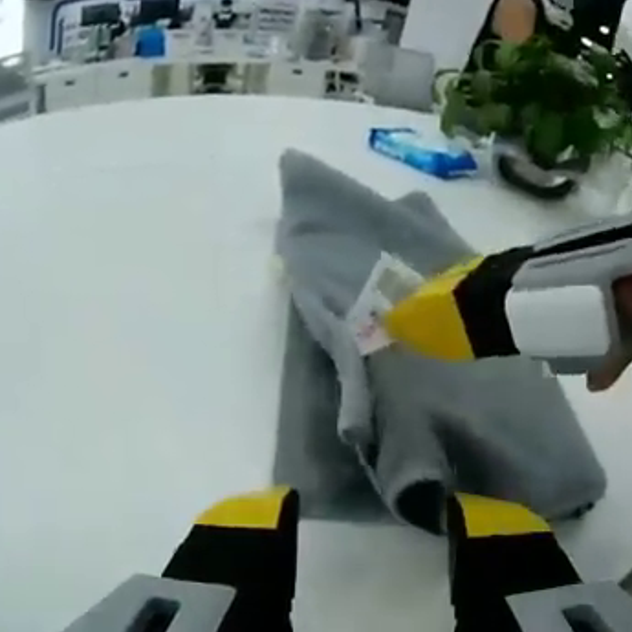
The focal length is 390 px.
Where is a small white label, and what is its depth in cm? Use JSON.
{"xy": [394, 283], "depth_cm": 16.1}
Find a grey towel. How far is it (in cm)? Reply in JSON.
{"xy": [512, 429], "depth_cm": 20.7}
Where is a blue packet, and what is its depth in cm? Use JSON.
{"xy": [402, 145], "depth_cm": 58.3}
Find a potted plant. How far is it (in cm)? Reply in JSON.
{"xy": [554, 110], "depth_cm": 48.5}
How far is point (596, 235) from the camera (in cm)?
12.0
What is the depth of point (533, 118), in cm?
50.1
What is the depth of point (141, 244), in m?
0.284
